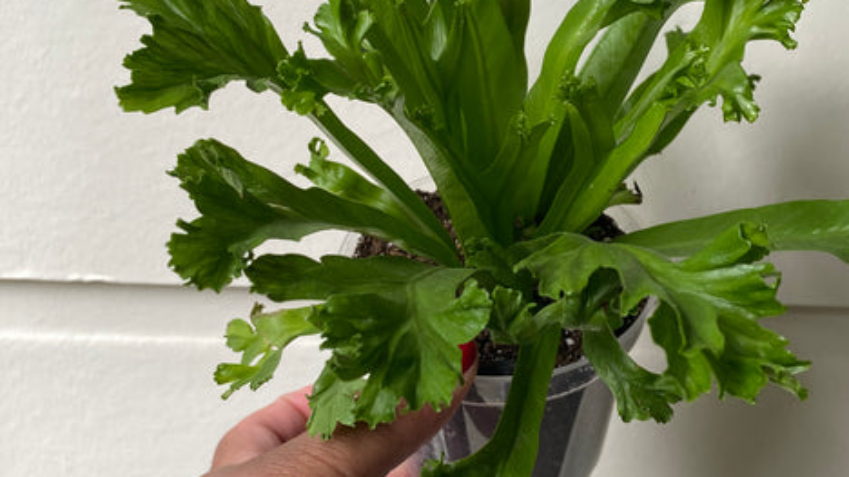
- Does the plastic nursery pot fall at a range of less than 88 centimeters from the camera? Reply YES or NO.
= YES
- Could you estimate how far the green leaf at <683, 303> is from the camera, in cm?
= 48.2
- If you measured straight from pixel <546, 204> to the plastic nursery pot at <557, 428> with a ruler, what would you get, in cm?
= 8.8
- Does pixel <138, 456> lie beyond 60 centimeters of the camera? Reply YES or NO.
= YES
- I'm trying to tell which is farther from the camera, pixel <782, 182> or pixel <546, 204>.
= pixel <782, 182>
- Is pixel <236, 126> more distant from the camera than 40 centimeters? Reply YES or NO.
= YES
